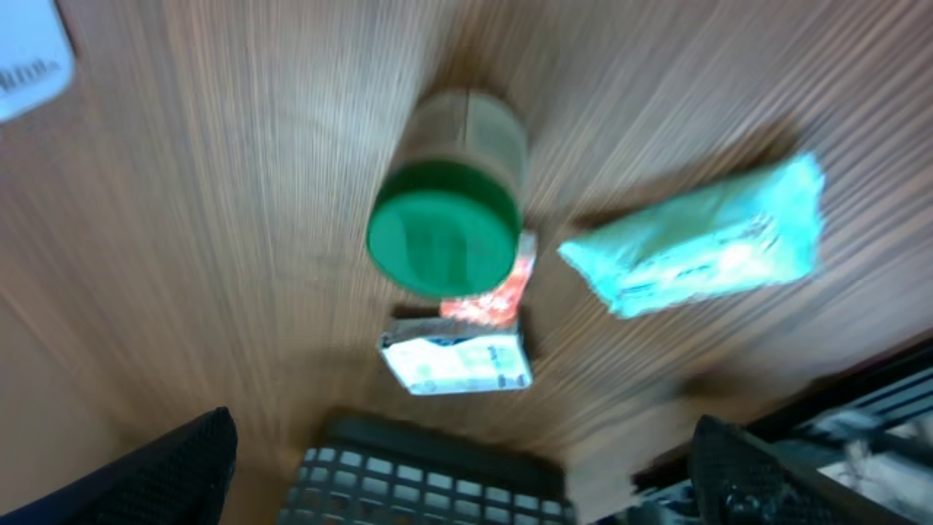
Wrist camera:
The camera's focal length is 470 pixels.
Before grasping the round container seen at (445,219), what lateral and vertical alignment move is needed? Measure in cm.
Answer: 0.7 cm to the left, 0.7 cm up
